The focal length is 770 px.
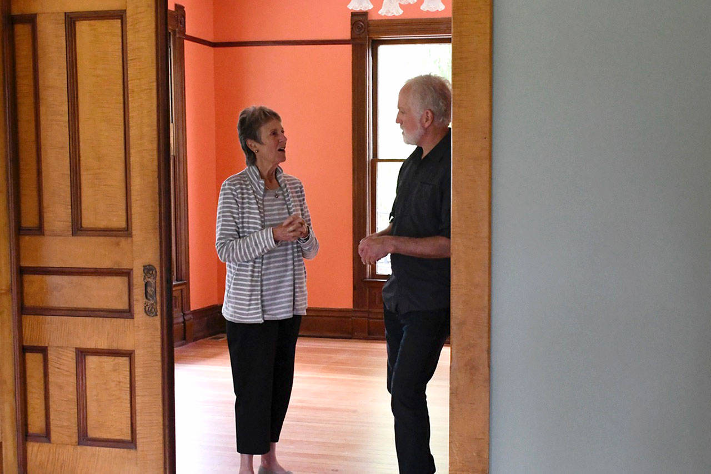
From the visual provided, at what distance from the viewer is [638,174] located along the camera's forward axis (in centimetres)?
253

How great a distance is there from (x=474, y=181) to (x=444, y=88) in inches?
31.5

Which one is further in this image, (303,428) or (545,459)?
(303,428)

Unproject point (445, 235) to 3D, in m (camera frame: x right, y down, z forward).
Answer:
(0.38, -0.01, 3.25)

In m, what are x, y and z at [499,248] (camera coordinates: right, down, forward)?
(0.50, 0.04, 2.66)

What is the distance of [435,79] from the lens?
130 inches

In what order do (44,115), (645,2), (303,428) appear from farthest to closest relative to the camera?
(303,428) → (44,115) → (645,2)

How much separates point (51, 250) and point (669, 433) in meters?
2.57

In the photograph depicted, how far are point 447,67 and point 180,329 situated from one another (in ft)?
11.9

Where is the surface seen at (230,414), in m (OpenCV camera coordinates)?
(-0.83, 1.18, 5.11)

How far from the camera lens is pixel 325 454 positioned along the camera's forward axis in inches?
170

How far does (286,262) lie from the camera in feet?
12.2

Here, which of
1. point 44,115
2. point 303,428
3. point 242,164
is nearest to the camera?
point 44,115

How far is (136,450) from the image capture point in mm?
3270

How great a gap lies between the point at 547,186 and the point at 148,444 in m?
1.96

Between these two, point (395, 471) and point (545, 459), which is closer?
point (545, 459)

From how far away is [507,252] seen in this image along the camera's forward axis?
2.65m

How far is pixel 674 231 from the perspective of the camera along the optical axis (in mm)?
2518

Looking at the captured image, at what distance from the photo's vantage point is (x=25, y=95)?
332 cm

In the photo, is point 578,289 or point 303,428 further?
point 303,428

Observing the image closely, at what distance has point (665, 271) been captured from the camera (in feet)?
8.31

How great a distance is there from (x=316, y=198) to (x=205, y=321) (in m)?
1.66

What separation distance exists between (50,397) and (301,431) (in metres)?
1.77
